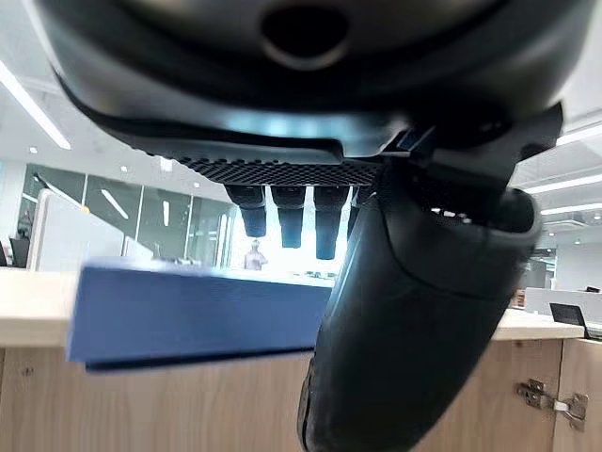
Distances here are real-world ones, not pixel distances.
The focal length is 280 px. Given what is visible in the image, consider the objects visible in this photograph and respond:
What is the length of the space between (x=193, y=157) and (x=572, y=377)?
0.667 meters

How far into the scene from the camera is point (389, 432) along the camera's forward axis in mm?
72

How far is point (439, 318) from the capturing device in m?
0.062

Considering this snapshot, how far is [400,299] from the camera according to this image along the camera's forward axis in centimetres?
6.3

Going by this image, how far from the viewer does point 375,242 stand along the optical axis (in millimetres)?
64

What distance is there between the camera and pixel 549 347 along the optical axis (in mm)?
502

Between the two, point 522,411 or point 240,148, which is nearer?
point 240,148

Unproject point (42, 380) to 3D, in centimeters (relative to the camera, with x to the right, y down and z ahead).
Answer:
(-19.4, 10.3, 20.1)

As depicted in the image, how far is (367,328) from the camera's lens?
6.8 centimetres

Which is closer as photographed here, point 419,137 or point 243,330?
point 419,137

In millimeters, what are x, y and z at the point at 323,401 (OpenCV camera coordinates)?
(2, 45, 79)

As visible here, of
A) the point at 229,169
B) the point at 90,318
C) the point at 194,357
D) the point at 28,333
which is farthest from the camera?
the point at 28,333

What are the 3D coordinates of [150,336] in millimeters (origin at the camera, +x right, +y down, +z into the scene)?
(-72, 44, 125)

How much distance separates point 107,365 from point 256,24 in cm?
13.8

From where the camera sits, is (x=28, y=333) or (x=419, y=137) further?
(x=28, y=333)

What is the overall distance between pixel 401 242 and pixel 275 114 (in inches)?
1.44

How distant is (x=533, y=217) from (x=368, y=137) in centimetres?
3.9

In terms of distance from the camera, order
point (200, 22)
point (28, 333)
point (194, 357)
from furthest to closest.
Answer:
1. point (28, 333)
2. point (194, 357)
3. point (200, 22)

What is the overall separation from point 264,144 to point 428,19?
0.037 meters

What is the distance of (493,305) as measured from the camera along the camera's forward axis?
6.2cm

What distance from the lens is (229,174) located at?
0.302ft

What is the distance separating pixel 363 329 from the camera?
68mm

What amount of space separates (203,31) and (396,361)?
0.075m
